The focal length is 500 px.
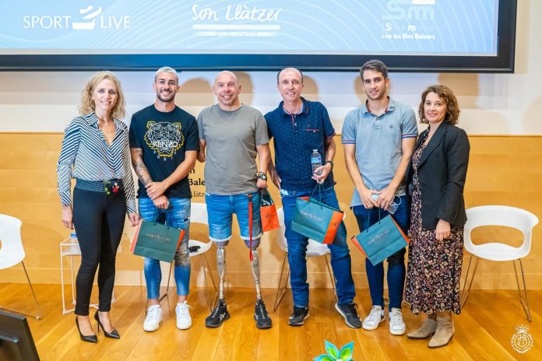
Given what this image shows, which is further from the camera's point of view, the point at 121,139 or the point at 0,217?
the point at 0,217

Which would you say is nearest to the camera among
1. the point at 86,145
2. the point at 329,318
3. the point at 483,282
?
the point at 86,145

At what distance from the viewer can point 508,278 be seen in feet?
13.6

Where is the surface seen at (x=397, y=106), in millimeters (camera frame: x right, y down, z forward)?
(798, -464, 3125)

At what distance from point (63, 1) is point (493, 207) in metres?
3.68

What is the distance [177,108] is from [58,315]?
5.67 ft

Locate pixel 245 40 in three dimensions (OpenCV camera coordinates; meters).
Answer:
(-0.20, -1.11, 3.91)

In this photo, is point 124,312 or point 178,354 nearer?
point 178,354

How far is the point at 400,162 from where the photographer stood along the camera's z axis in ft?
10.2

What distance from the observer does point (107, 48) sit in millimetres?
3939

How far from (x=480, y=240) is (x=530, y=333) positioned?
1050 mm

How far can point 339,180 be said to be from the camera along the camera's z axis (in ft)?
13.4

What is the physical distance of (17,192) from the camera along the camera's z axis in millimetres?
4223

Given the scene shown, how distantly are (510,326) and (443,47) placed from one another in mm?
2116

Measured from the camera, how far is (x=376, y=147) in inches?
123

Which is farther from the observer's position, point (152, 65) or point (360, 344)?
point (152, 65)

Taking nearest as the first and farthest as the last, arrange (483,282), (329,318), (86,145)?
(86,145)
(329,318)
(483,282)

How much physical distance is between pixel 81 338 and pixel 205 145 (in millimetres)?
1459

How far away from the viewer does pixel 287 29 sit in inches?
154

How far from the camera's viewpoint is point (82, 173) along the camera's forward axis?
290cm

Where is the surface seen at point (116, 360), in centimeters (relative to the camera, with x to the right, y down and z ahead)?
(-89, 103, 284)

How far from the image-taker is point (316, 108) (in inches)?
129

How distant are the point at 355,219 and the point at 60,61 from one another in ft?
8.90
